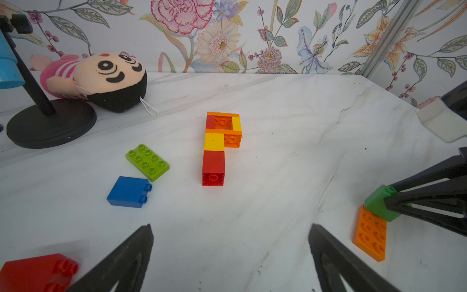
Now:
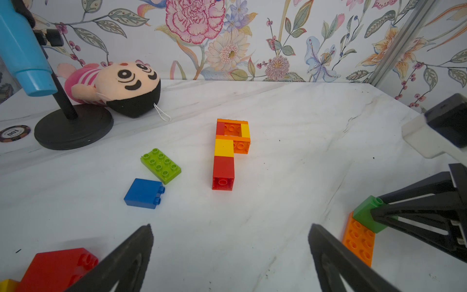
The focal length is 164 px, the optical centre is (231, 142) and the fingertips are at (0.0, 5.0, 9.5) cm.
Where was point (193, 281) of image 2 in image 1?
[182, 282]
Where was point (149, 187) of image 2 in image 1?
[135, 185]
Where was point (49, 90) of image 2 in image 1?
[13, 81]
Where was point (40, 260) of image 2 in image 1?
[10, 269]
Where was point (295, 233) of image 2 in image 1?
[288, 227]
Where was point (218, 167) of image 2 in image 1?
[208, 161]
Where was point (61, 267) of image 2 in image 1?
[34, 275]
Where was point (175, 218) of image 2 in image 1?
[163, 217]
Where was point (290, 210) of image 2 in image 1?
[283, 204]
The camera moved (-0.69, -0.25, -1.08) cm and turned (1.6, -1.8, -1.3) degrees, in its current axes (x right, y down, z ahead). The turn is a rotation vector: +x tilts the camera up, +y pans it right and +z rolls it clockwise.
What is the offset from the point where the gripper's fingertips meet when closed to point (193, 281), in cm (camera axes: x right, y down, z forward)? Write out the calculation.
Match in image 1: (182, 282)
Lens distortion: small
With the camera's turn undone = (182, 282) rotated by (-1.6, 1.8, 1.3) degrees = (183, 288)
Parallax in x = 183 - 193 = -10 px
Pixels from centre = 183 - 231 = -48 px
Depth = (focal length × move right - pixels from centre × move ahead) / parallax = (164 × (-0.69) - (-48) × (-1.08)) / (-10) = (-113.16 - 51.84) / (-10) = -165 / (-10) = 16.5 cm
Right of the camera ≈ -3.8 cm
Down from the camera ≈ 13.1 cm
From the fingertips = (right, down, depth) - fingertips = (-3.8, 13.1, 16.5) - (0.0, 5.0, 9.5) = (-3.8, 8.1, 7.0) cm
Between the fingers? no
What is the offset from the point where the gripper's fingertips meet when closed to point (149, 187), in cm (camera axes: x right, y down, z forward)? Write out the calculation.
Match in image 1: (135, 185)
Lens distortion: small
With the camera's turn undone = (135, 185) rotated by (-1.6, 1.8, 1.3) degrees = (140, 187)
Parallax in x = 140 - 149 = -9 px, too small to triangulate
Estimated depth ≈ 22.8 cm
Right of the camera ≈ -11.4 cm
Down from the camera ≈ 5.9 cm
From the fingertips = (right, down, depth) - fingertips = (-11.4, 5.9, 22.8) - (0.0, 5.0, 9.5) = (-11.4, 0.9, 13.3) cm
Between the fingers? no
